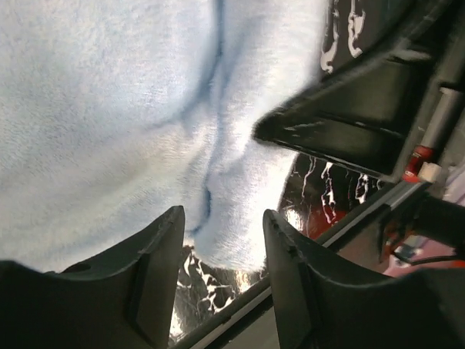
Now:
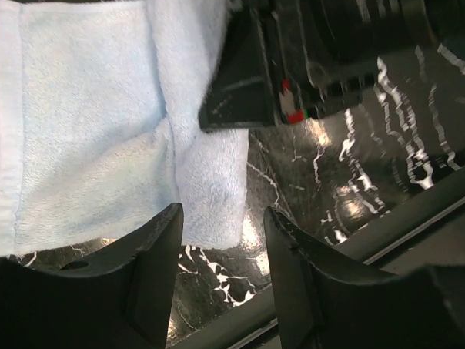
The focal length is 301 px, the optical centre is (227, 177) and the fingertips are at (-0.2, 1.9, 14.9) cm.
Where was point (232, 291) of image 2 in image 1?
[217, 299]
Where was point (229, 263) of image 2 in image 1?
[220, 274]
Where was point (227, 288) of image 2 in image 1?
[213, 297]
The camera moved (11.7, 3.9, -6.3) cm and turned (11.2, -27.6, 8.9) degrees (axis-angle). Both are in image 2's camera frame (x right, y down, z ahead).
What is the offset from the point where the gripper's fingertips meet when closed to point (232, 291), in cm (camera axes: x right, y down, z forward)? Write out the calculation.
Same point in image 1: (217, 299)
Lens distortion: small
Corrected for the turn = (217, 299) rotated by (-11.2, 27.6, -8.9) degrees = (411, 385)
Parallax in x = 411 - 232 = 179 px
Pixels from centre = 411 - 227 = 184 px
Depth = (focal length * move right - pixels from centre * move ahead) / parallax = (301 * 11.7 - 184 * (-6.3)) / 179 = (3521.7 - (-1159.2)) / 179 = 4680.9 / 179 = 26.2 cm
Right of the camera = (x - centre x) * depth / focal length = (232 - 227) * 26.2 / 301 = 0.4 cm
Down from the camera = (y - centre y) * depth / focal length = (291 - 177) * 26.2 / 301 = 9.9 cm
From the fingertips = (right, down, depth) - fingertips = (0.4, 9.9, 26.2) - (-0.2, 1.9, 14.9) = (0.6, 8.0, 11.3) cm
Would the fingertips close on that exact spot? no
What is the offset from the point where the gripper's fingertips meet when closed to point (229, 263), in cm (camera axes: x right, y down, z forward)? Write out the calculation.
Same point in image 1: (220, 274)
Lens distortion: small
Corrected for the turn = (220, 274) rotated by (-11.2, 27.6, -8.9) degrees = (408, 351)
Parallax in x = 408 - 229 = 179 px
Pixels from centre = 408 - 227 = 181 px
Depth = (focal length * move right - pixels from centre * move ahead) / parallax = (301 * 11.7 - 181 * (-6.3)) / 179 = (3521.7 - (-1140.3)) / 179 = 4662 / 179 = 26.0 cm
Right of the camera = (x - centre x) * depth / focal length = (229 - 227) * 26.0 / 301 = 0.2 cm
Down from the camera = (y - centre y) * depth / focal length = (263 - 177) * 26.0 / 301 = 7.4 cm
From the fingertips = (right, down, depth) - fingertips = (0.2, 7.4, 26.0) - (-0.2, 1.9, 14.9) = (0.4, 5.5, 11.1) cm
Would the fingertips close on that exact spot? no
